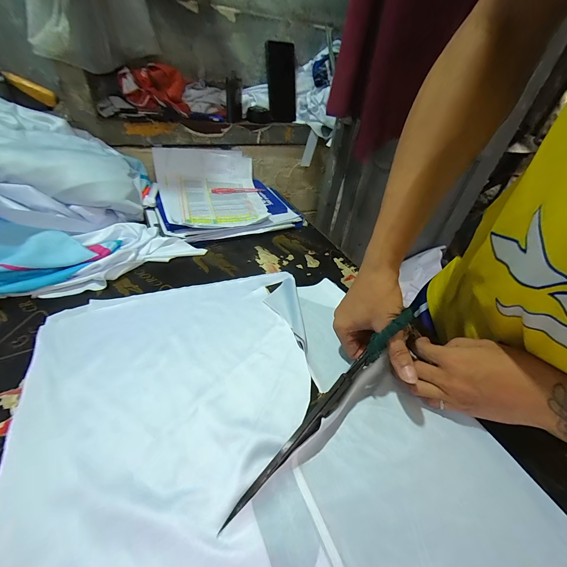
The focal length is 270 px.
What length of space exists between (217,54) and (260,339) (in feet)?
2.154

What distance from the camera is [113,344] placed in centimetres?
35.6

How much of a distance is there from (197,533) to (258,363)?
0.552ft

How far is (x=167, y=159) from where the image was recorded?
2.082 ft

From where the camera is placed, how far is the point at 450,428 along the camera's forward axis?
1.025 ft

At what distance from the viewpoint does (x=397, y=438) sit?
29.9 centimetres

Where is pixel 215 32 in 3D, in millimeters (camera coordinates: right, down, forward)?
(-147, -541, 585)

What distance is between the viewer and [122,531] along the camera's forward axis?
0.736 feet

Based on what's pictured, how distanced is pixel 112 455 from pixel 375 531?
9.83 inches

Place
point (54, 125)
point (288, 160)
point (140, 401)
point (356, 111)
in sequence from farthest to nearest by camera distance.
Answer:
point (288, 160), point (356, 111), point (54, 125), point (140, 401)

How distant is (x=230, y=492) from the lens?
24.8cm

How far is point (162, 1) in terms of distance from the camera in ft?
1.701

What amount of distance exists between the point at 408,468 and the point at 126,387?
0.314m

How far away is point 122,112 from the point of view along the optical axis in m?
0.568

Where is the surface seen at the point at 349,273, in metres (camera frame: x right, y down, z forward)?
(0.128, -0.020, 0.526)

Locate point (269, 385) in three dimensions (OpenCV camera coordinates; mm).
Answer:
(-18, 124, 331)

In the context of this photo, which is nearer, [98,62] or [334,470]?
[334,470]

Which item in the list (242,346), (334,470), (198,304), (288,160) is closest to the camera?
(334,470)

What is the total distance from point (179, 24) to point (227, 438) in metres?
0.721

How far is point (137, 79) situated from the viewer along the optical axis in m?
0.565

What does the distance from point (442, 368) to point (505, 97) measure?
271 millimetres

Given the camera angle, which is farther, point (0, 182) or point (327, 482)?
point (0, 182)

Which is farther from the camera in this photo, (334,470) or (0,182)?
(0,182)
